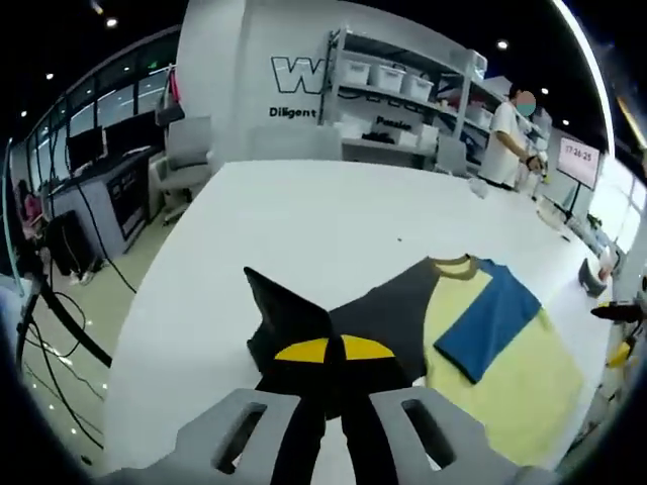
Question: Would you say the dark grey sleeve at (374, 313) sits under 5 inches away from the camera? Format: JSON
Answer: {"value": false}

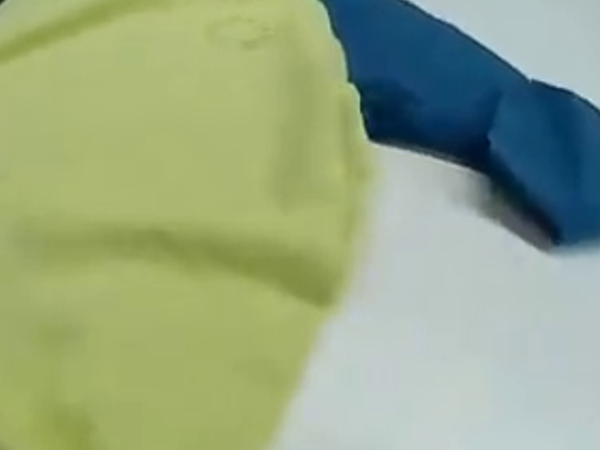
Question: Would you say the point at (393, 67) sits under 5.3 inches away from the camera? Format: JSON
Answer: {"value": false}

